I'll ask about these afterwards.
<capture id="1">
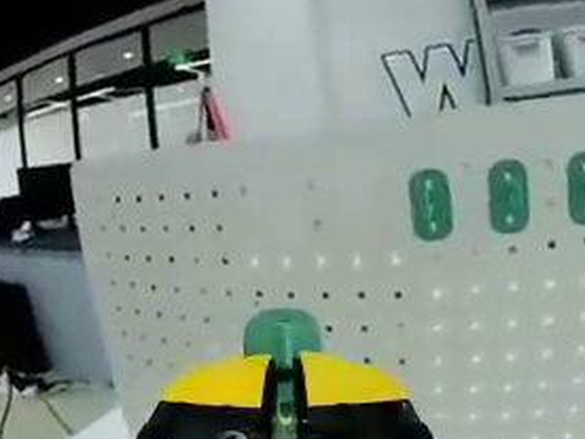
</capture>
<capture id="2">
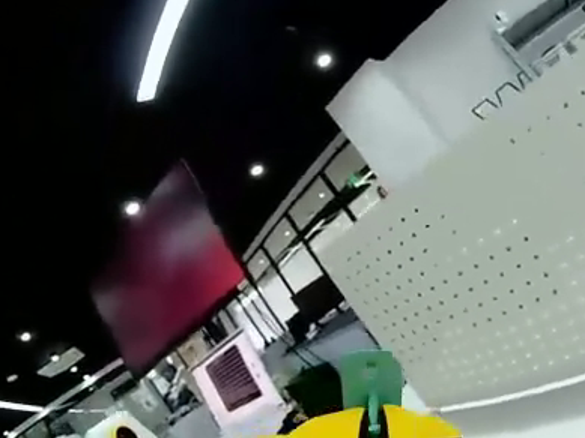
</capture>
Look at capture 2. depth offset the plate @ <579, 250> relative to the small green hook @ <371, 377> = 13 cm.
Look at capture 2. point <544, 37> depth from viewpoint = 162 cm.
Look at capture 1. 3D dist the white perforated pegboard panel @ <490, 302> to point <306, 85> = 237 cm.
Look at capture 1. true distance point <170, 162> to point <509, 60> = 196 cm.
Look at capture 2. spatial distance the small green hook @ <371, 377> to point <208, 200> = 65 cm.
